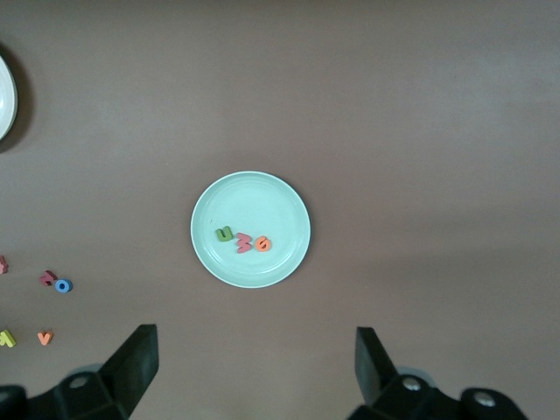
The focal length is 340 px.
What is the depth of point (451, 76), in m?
0.533
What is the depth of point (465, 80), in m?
0.533
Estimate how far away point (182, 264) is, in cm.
60.3
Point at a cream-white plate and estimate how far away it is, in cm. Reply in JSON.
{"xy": [10, 105], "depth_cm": 54.2}
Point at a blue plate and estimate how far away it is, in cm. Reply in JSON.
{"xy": [254, 203], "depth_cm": 57.3}
